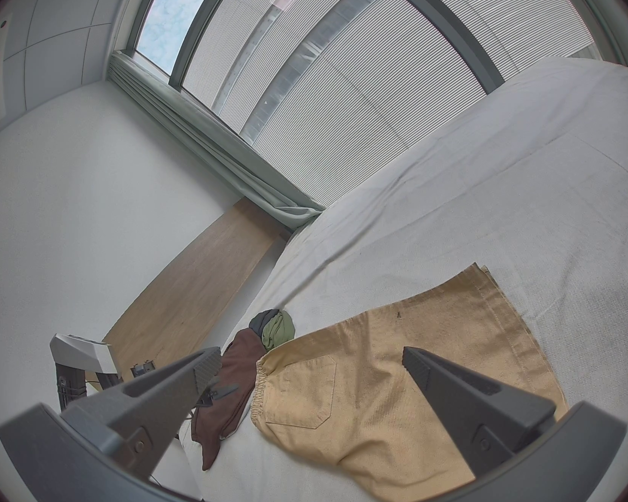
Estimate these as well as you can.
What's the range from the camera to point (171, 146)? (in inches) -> Maybe 47 inches.
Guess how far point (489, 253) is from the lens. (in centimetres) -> Roughly 23 centimetres from the viewpoint.
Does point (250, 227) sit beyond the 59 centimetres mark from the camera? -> Yes
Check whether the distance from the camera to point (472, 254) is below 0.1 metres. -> No
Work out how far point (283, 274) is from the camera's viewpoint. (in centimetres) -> 94 centimetres or so.
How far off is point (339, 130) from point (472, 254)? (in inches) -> roughly 41 inches
